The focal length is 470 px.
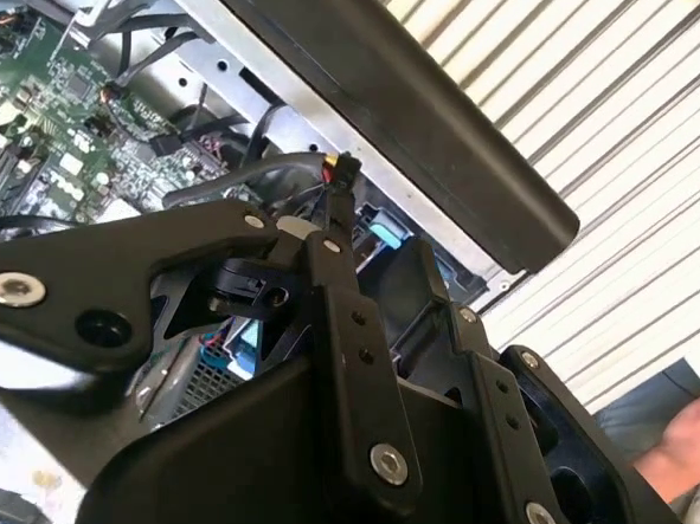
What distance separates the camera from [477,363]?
96 millimetres

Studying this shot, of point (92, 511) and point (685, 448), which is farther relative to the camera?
point (685, 448)

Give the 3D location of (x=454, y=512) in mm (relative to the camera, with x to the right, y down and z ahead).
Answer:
(16, 38, 70)

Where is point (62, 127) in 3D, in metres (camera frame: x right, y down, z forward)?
(-0.202, -0.095, 0.329)

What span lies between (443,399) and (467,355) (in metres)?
0.013

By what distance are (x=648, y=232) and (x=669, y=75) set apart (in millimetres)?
122

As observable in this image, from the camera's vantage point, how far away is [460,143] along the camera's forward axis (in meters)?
0.182

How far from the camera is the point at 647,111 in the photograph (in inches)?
13.21

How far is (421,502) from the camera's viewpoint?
0.069m

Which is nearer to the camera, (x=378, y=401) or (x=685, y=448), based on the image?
(x=378, y=401)

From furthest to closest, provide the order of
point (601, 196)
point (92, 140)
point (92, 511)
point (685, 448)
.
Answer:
point (685, 448), point (601, 196), point (92, 140), point (92, 511)

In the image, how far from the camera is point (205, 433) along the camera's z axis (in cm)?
6.3

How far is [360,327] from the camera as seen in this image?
3.45 inches

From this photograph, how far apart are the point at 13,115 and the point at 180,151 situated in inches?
4.55

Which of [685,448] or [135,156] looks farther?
[685,448]

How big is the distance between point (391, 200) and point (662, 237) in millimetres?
289

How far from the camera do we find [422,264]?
0.137 metres

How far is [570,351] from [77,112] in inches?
17.68

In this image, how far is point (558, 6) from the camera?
30.5 centimetres

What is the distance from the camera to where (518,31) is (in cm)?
31.3

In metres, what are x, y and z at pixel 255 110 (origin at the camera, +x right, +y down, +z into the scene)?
(-0.050, -0.079, 0.245)

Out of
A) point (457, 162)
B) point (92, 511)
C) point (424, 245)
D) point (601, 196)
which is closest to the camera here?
point (92, 511)

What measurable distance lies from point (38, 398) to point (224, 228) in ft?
0.159
